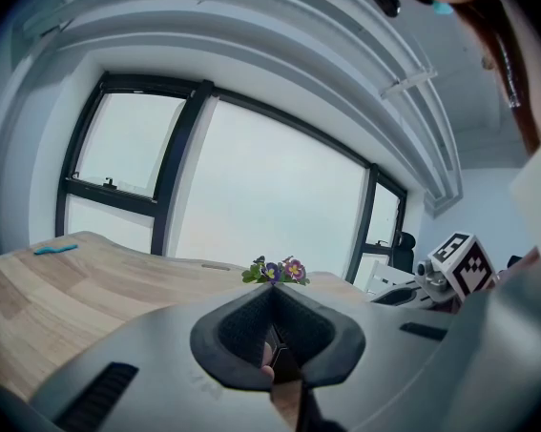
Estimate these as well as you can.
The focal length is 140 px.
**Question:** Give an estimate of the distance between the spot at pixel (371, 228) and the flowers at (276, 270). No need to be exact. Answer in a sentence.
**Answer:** The vector from the spot at pixel (371, 228) to the flowers at (276, 270) has a length of 153 cm.

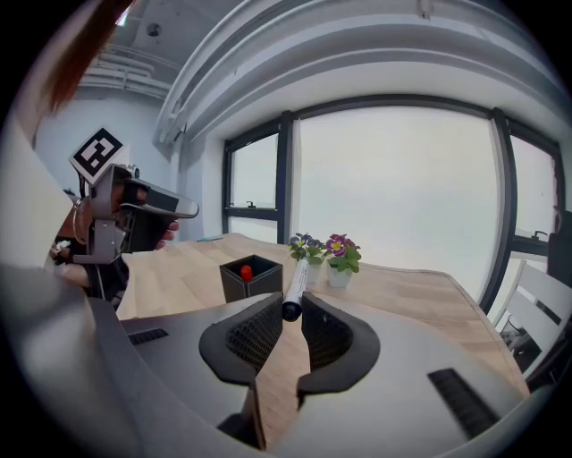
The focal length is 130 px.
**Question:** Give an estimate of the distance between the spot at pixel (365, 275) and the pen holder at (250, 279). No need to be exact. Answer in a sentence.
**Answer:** The vector from the spot at pixel (365, 275) to the pen holder at (250, 279) has a length of 41 cm.

